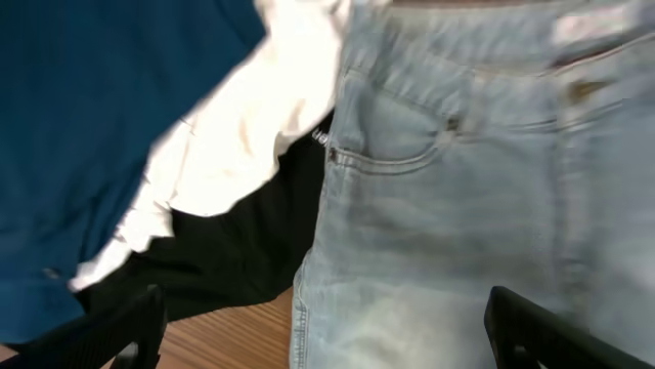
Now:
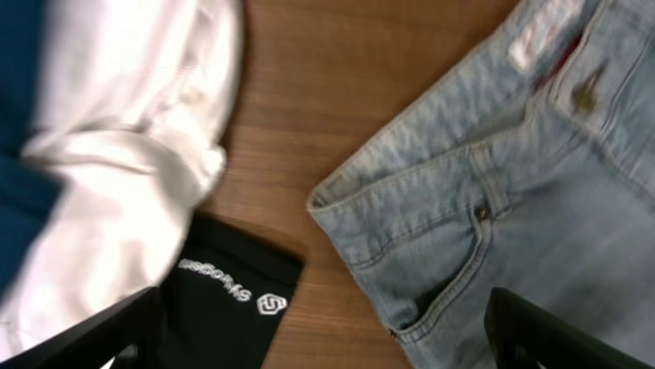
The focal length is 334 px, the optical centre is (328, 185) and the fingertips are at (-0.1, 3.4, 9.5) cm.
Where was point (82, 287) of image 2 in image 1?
[251, 119]
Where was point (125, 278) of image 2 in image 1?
[286, 122]
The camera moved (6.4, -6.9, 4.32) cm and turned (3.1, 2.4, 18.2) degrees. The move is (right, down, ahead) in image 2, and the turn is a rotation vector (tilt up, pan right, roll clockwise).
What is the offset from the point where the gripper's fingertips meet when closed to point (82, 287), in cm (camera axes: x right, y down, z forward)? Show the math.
Same point in image 1: (251, 119)
Lens distortion: small
With the camera's turn undone = (251, 119) rotated by (-3.1, -2.4, -18.2) degrees = (223, 166)
Shift in x = 223 - 82 = 141 px
Pixels from centre = 223 - 328 = -105 px
Depth = (focal length * move right - pixels from centre * move ahead) / shift = (334 * 6.4 - (-105) * 4.32) / 141 = (2137.6 - (-453.6)) / 141 = 2591.2 / 141 = 18.4 cm
Right of the camera ~ -13.8 cm
Down from the camera ~ 5.7 cm
From the fingertips = (right, down, depth) - fingertips = (-13.8, 5.7, 18.4) - (-0.1, 3.4, 9.5) = (-13.7, 2.3, 8.9) cm
Would closing now pinch that exact spot? no
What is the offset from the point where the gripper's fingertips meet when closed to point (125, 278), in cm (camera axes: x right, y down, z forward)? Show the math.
Same point in image 1: (286, 122)
Lens distortion: small
With the camera's turn undone = (286, 122) rotated by (-3.1, -2.4, -18.2) degrees = (258, 158)
Shift in x = 258 - 125 = 133 px
Pixels from centre = 258 - 328 = -70 px
Depth = (focal length * move right - pixels from centre * move ahead) / shift = (334 * 6.4 - (-70) * 4.32) / 133 = (2137.6 - (-302.4)) / 133 = 2440 / 133 = 18.3 cm
Right of the camera ~ -11.3 cm
Down from the camera ~ 5.1 cm
From the fingertips = (right, down, depth) - fingertips = (-11.3, 5.1, 18.3) - (-0.1, 3.4, 9.5) = (-11.2, 1.7, 8.8) cm
Would closing now pinch that exact spot? no
